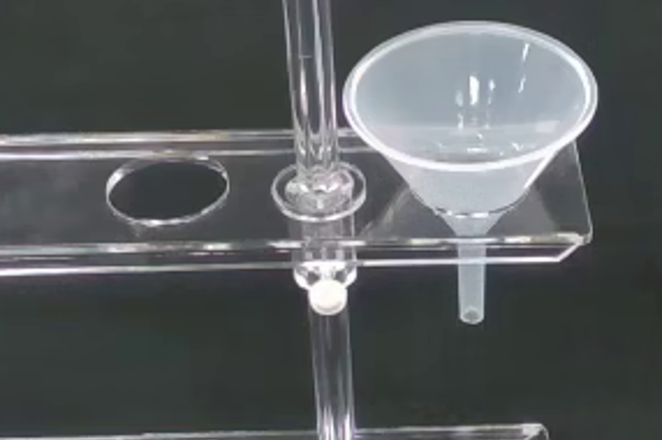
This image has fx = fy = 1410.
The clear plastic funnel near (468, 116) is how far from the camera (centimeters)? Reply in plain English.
Roughly 53.7 cm from the viewpoint.

